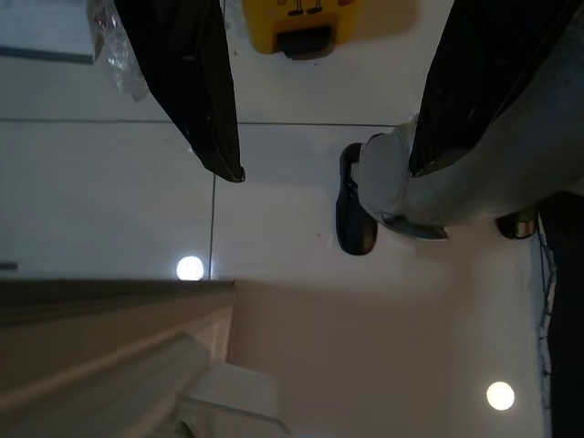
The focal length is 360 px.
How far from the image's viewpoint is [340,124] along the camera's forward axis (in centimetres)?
63.9

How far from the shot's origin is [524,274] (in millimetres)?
618

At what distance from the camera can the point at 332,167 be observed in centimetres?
63.6

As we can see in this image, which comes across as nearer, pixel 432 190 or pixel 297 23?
pixel 432 190

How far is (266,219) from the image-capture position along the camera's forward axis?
62.8 cm

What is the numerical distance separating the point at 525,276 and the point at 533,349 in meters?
0.12

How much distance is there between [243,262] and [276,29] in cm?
38.2

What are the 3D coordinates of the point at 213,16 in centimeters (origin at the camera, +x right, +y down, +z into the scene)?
(-1.5, -4.0, 7.1)

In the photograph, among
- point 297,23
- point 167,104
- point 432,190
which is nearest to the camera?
point 167,104

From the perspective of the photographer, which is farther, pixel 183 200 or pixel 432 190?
pixel 183 200

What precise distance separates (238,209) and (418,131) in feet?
1.77

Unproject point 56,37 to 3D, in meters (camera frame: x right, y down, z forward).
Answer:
(-0.397, -0.312, 0.615)

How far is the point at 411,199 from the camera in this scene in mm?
286

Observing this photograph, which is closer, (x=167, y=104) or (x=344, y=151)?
(x=167, y=104)

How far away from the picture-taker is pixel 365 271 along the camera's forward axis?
0.62 m

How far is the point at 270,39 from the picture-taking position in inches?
23.82

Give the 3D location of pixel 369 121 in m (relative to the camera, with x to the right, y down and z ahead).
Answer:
(0.139, -0.178, 0.643)

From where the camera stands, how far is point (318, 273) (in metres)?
0.62

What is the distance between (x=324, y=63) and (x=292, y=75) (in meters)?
0.06

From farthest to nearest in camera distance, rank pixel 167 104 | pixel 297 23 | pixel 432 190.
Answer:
pixel 297 23, pixel 432 190, pixel 167 104

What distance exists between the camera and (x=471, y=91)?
78mm

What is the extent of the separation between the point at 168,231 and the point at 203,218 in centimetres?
6.3

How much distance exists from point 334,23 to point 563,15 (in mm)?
596
